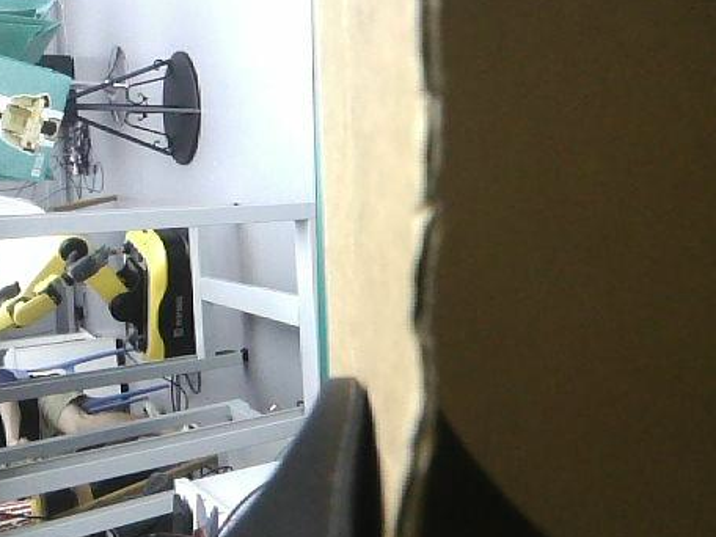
### distance camera the grey metal rack located at (112, 220)
Give it in feet. Answer in a sentence.
The depth is 6.5ft.

### what is distance of the surface at (239, 154) to the camera
Give it in feet. Answer in a sentence.
It's 9.9ft away.

